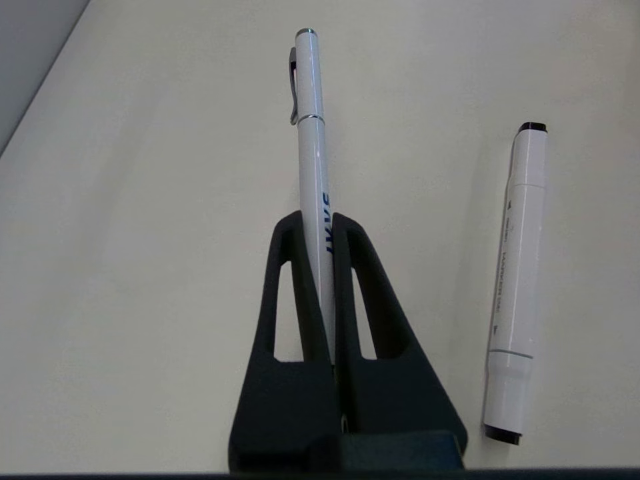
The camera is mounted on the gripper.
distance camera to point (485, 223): 0.220 metres
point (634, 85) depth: 0.242 metres
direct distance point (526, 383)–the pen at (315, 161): 0.140 metres
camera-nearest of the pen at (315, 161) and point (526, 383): the pen at (315, 161)
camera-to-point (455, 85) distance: 0.244 metres
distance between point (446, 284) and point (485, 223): 0.038 metres
